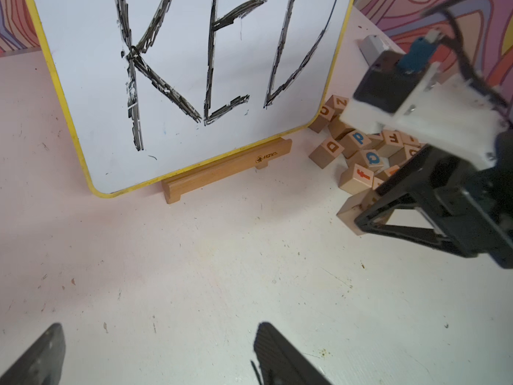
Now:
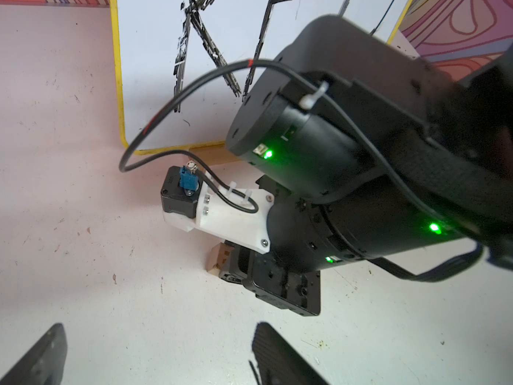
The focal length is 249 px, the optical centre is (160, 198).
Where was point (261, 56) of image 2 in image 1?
[213, 81]
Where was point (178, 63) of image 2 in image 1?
[131, 106]
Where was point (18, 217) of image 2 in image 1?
[0, 282]
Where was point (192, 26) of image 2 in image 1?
[137, 70]
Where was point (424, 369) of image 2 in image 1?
[432, 358]
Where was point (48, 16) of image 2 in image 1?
[6, 67]
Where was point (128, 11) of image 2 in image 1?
[68, 72]
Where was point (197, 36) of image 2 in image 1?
[145, 77]
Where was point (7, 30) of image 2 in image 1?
out of view
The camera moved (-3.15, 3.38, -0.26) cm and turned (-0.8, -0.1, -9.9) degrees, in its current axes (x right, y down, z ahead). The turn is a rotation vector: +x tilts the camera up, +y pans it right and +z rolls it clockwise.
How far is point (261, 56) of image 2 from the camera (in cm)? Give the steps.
Match in image 1: (213, 81)
Lens distortion: small, but non-square pixels can throw off triangulation
Depth by eye ≈ 27.5 cm
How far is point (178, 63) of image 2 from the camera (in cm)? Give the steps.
Match in image 1: (131, 106)
Lens distortion: small, but non-square pixels can throw off triangulation
Depth by eye ≈ 24.9 cm
